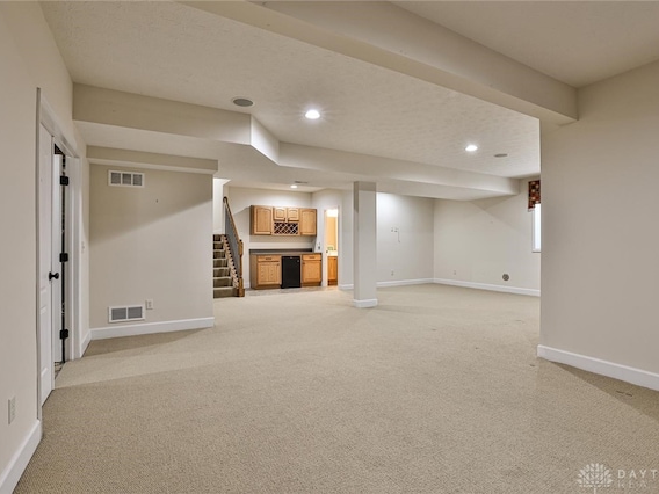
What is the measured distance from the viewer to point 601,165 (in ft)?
10.4

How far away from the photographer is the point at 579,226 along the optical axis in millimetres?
3322

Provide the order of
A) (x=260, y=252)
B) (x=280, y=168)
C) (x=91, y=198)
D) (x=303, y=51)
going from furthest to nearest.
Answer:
(x=260, y=252), (x=280, y=168), (x=91, y=198), (x=303, y=51)

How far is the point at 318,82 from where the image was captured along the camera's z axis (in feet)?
10.5

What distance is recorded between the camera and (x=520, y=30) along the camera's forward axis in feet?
7.89

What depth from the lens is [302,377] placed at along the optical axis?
125 inches

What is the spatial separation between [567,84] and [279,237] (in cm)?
783

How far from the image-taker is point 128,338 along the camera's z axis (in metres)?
4.53

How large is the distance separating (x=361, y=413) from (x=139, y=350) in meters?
2.74

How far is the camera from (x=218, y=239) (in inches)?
358

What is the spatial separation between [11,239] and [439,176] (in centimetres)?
629

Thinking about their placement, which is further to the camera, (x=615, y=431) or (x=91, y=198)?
(x=91, y=198)

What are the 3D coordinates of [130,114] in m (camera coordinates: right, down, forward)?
(-1.84, -1.23, 3.41)

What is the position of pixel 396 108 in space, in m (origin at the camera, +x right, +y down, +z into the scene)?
(0.70, -1.45, 3.80)

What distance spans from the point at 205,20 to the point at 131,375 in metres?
2.92

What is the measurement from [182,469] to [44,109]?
2.32 metres

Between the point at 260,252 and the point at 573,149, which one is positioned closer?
the point at 573,149

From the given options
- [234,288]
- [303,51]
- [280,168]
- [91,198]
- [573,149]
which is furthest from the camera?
[234,288]

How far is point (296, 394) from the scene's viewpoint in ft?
9.24

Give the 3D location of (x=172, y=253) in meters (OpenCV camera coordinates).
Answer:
(-2.09, 0.09, 4.88)

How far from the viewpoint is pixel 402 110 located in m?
3.87

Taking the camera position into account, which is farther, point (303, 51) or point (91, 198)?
point (91, 198)

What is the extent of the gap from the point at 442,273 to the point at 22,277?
938 cm
